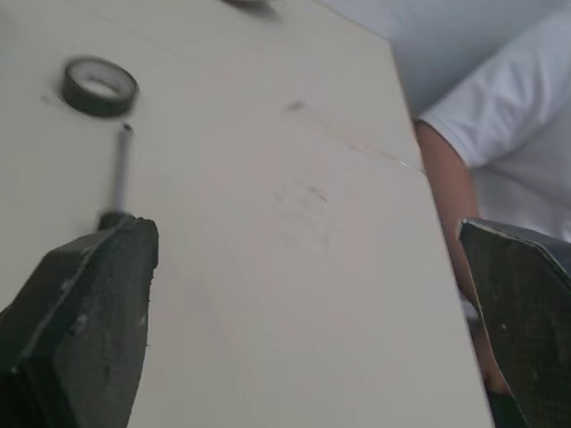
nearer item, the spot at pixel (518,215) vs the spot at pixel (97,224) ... the spot at pixel (97,224)
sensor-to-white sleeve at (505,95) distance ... 65.9 centimetres
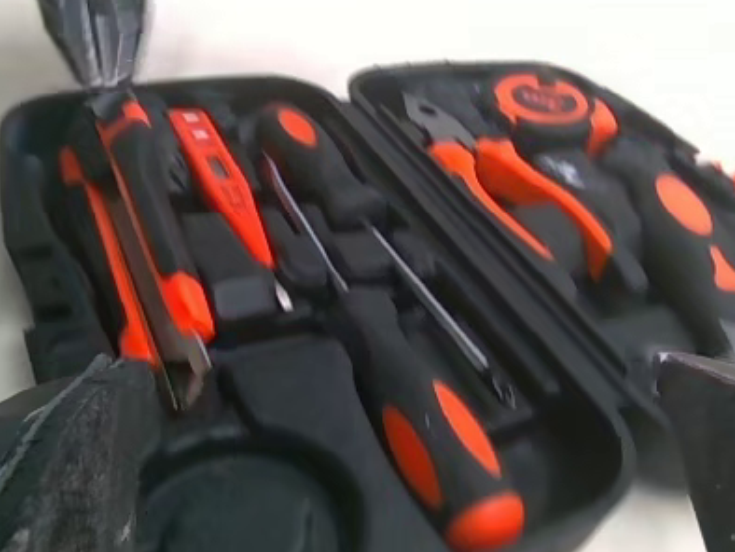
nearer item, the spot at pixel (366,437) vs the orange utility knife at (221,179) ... the spot at pixel (366,437)
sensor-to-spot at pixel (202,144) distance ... 28.8 centimetres
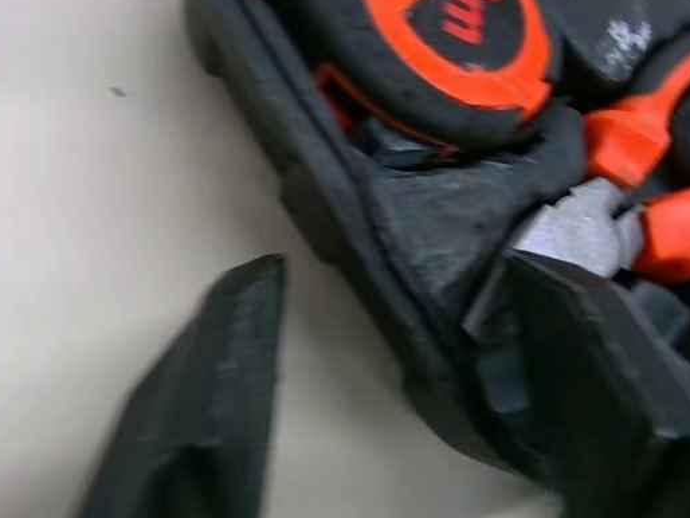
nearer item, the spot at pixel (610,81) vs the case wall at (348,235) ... the case wall at (348,235)
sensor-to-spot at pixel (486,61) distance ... 10.1 centimetres
